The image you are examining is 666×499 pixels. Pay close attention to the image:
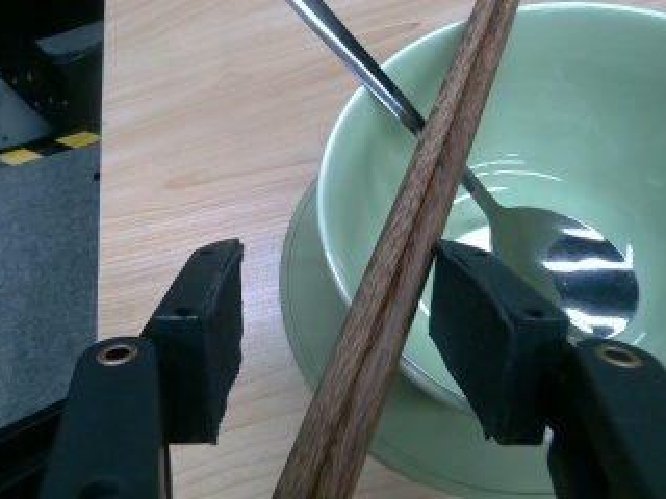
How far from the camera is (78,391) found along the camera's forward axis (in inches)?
2.25

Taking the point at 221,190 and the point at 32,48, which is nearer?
the point at 221,190

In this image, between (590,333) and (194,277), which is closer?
(194,277)

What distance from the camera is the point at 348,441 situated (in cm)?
7.6

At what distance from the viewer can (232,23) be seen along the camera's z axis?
25.7cm

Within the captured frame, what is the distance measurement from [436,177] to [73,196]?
1.124 meters

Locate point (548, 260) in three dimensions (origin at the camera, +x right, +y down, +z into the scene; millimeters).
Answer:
(66, 3, 144)

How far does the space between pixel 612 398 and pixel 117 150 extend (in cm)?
23.6

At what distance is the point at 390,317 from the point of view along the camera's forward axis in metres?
0.086

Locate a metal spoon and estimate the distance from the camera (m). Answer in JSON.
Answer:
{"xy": [558, 244], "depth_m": 0.145}

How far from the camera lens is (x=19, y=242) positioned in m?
0.981

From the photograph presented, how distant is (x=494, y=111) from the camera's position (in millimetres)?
159

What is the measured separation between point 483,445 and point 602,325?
5.3 centimetres

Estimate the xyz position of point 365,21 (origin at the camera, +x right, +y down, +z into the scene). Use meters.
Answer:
(0.017, -0.122, 0.243)

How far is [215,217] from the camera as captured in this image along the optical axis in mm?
204

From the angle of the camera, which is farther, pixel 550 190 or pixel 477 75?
pixel 550 190

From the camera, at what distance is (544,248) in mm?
145

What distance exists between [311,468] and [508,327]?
0.128ft
